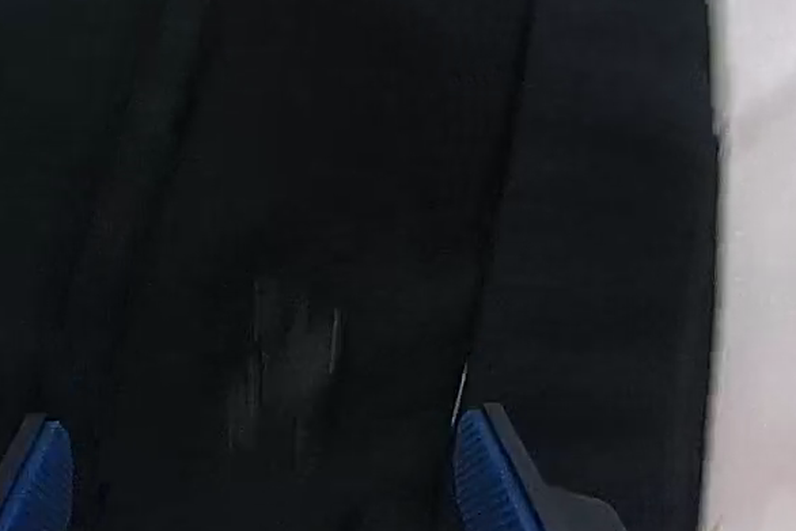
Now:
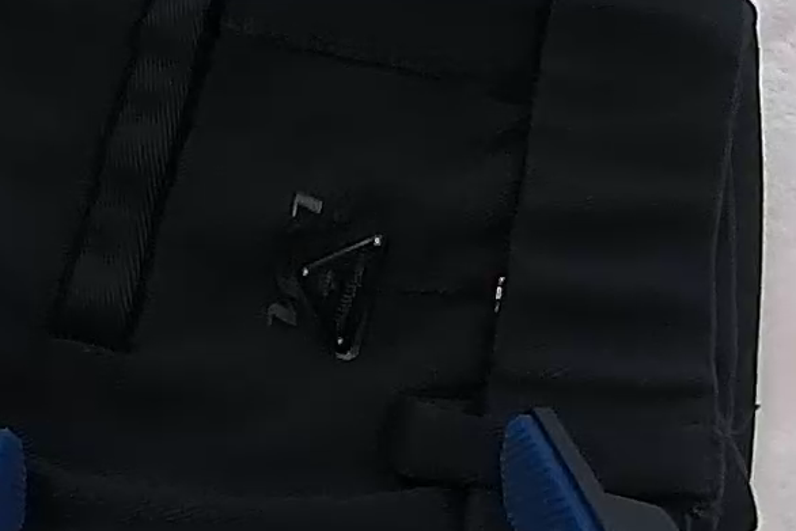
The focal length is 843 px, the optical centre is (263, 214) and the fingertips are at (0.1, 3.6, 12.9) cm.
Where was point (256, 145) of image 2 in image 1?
[225, 251]
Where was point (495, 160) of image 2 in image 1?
[458, 268]
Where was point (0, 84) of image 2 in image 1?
out of view
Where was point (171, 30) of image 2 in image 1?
[144, 138]
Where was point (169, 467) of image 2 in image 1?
out of view
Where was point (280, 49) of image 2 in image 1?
[250, 159]
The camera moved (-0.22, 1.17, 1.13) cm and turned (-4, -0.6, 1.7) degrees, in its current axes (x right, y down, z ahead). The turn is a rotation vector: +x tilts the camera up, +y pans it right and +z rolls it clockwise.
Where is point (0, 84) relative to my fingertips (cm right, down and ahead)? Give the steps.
Match in image 1: out of view, so can't triangulate
Estimated depth ≈ 14.8 cm
Right of the camera ≈ -4.8 cm
Down from the camera ≈ -2.4 cm
Offset = (right, down, depth) − fingertips = (-4.8, -2.4, 14.8) − (0.1, 3.6, 12.9) = (-4.9, -6.0, 1.9) cm
Is that point where the fingertips would close? no
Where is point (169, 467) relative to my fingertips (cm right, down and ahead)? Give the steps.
Match in image 1: out of view, so can't triangulate
Estimated depth ≈ 12.5 cm
Right of the camera ≈ -1.5 cm
Down from the camera ≈ 3.9 cm
Offset = (right, down, depth) − fingertips = (-1.5, 3.9, 12.5) − (0.1, 3.6, 12.9) = (-1.6, 0.3, -0.4) cm
Is that point where the fingertips would close? yes
